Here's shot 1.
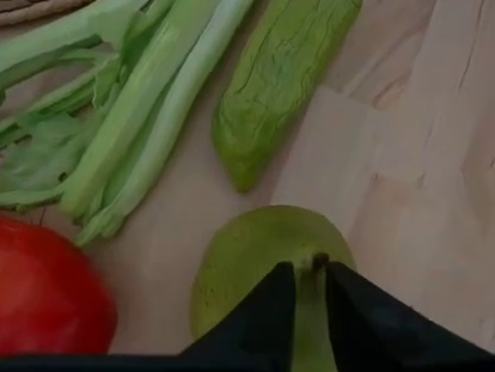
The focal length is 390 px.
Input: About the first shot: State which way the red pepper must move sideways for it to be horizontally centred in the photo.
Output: Right
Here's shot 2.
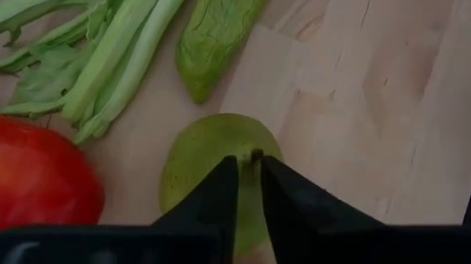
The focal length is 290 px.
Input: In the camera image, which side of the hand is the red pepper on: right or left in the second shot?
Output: Left
